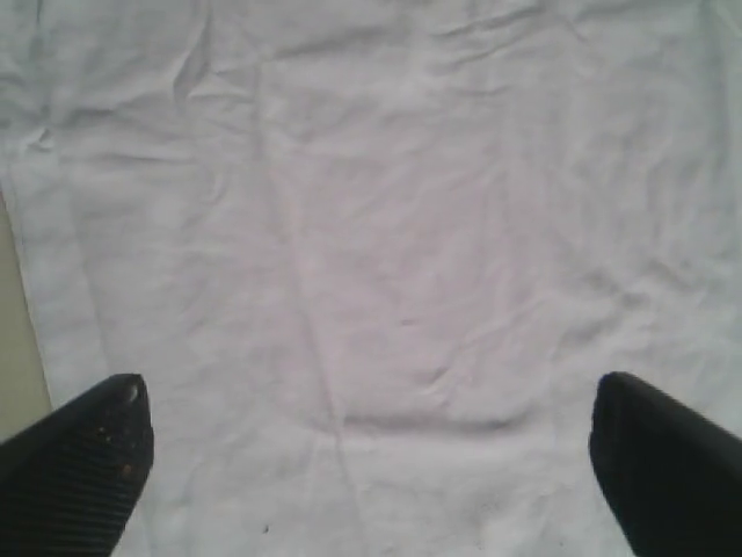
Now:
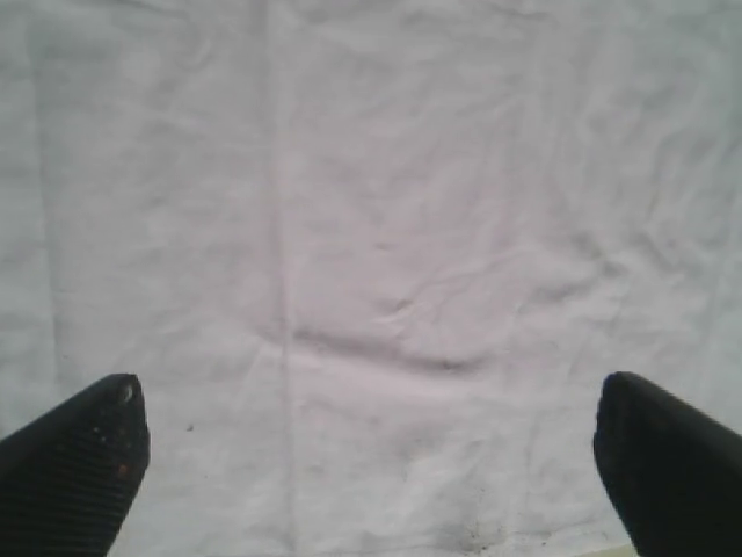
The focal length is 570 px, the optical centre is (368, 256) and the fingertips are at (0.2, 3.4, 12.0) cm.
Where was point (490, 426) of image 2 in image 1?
[552, 478]
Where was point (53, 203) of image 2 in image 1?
[109, 342]
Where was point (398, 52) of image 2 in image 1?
[385, 150]
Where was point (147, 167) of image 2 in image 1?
[185, 294]
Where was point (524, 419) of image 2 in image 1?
[585, 465]
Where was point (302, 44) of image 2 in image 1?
[301, 162]
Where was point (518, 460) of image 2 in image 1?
[589, 507]
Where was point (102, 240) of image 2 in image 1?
[157, 367]
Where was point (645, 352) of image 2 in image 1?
[689, 374]
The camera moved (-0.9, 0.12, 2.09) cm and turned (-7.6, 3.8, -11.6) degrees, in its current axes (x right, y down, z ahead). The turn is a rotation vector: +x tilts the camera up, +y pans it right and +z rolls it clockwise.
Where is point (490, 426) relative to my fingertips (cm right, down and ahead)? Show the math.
Same point in image 1: (552, 478)
Lens distortion: small
Without the rotation = (552, 478) rotated by (7.6, -3.8, 11.6) degrees = (466, 419)
Disparity in x = 466 − 490 = -24 px
Pixels from centre = 466 − 368 = 98 px
Depth = (focal length × move right − pixels from centre × move ahead) / disparity = (570 × (-0.9) − 98 × 2.09) / (-24) = (-513 − 204.82) / (-24) = -717.82 / (-24) = 29.9 cm
Right of the camera ≈ 6.3 cm
Down from the camera ≈ 8.8 cm
Offset = (right, down, depth) − fingertips = (6.3, 8.8, 29.9) − (0.2, 3.4, 12.0) = (6.1, 5.4, 17.9) cm
Between the fingers? no
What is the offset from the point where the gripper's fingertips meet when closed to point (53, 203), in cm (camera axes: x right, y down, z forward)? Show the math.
Same point in image 1: (109, 342)
Lens distortion: small
Without the rotation = (109, 342) rotated by (7.6, -3.8, 11.6) degrees = (59, 209)
Disparity in x = 59 − 53 = 6 px, too small to triangulate
Depth ≈ 23.2 cm
Right of the camera = (x − centre x) × depth / focal length = (53 − 368) × 23.2 / 570 = -12.8 cm
Down from the camera = (y − centre y) × depth / focal length = (203 − 256) × 23.2 / 570 = -2.2 cm
Offset = (right, down, depth) − fingertips = (-12.8, -2.2, 23.2) − (0.2, 3.4, 12.0) = (-13.0, -5.6, 11.2) cm
Between the fingers? no
